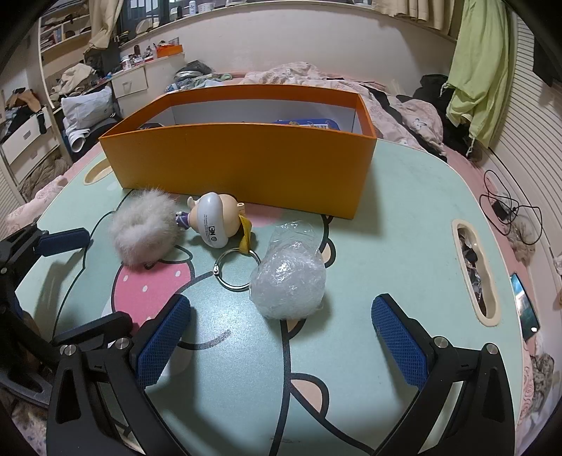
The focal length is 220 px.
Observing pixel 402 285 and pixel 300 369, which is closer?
pixel 300 369

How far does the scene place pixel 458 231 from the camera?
147mm

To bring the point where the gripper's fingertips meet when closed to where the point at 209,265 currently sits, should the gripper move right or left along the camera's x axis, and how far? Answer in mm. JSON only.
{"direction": "left", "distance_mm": 45}

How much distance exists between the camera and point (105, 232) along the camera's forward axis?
148mm

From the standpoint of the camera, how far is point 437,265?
12.5 centimetres

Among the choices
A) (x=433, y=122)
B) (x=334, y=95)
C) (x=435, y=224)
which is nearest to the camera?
(x=435, y=224)

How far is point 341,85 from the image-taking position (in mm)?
483

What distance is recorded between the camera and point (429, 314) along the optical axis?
0.338 feet

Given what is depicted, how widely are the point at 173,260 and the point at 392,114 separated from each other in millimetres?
754

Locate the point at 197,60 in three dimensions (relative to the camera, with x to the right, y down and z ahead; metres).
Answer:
(-0.570, -1.205, 1.042)

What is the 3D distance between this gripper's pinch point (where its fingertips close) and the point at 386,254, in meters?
0.075

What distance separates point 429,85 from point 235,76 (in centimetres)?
119.0

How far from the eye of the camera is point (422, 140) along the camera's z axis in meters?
0.541

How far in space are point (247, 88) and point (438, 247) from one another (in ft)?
0.800

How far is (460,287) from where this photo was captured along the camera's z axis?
11.2cm

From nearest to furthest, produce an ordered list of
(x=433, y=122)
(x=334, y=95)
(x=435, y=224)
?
(x=435, y=224) → (x=334, y=95) → (x=433, y=122)

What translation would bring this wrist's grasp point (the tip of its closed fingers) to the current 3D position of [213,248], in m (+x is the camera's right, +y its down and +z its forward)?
(-0.045, -0.027, 0.008)

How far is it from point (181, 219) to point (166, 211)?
0.041 ft

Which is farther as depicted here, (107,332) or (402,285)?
(402,285)

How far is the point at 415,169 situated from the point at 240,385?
0.257 metres

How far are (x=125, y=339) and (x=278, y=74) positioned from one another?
718 mm

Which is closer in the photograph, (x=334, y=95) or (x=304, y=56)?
(x=334, y=95)

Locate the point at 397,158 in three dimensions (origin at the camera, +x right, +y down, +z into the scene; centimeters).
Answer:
(13.9, -9.1, 21.7)

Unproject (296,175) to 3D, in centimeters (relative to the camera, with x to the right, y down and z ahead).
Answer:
(1.1, -3.8, 13.2)

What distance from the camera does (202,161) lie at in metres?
0.141

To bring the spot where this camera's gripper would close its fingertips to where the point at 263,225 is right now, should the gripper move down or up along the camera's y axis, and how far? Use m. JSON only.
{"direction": "up", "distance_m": 0.043}

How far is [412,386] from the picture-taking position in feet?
0.252
